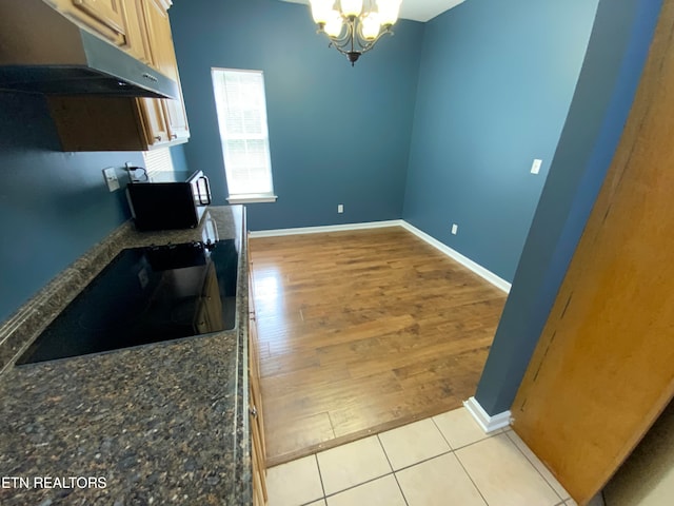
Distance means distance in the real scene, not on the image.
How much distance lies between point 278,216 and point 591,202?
333 cm

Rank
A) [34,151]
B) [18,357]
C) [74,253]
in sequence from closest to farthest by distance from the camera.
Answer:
[18,357] < [34,151] < [74,253]

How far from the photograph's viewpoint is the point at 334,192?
12.8ft

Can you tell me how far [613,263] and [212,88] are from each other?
3635 millimetres

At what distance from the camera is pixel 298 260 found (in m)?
3.24

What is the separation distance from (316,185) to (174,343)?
3238mm

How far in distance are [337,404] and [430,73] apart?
381 centimetres

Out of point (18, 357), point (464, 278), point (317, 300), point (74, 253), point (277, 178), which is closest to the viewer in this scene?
point (18, 357)

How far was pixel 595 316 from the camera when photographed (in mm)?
1034

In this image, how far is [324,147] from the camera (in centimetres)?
361

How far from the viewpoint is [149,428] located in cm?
54

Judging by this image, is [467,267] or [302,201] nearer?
[467,267]

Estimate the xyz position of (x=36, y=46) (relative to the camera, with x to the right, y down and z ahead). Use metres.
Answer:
(-0.62, -0.43, 0.57)

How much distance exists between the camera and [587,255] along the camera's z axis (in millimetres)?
1033

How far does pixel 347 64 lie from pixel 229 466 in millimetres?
3874

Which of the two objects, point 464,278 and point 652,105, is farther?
point 464,278

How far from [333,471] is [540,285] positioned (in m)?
1.23

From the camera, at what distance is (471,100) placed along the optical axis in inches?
114

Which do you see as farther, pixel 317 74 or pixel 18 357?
pixel 317 74

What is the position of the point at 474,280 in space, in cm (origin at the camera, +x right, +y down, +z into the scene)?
(147, 30, 292)

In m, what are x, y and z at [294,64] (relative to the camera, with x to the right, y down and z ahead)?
(-0.49, -2.17, 3.15)

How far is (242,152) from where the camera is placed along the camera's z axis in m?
3.42

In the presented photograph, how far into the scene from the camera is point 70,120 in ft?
3.59
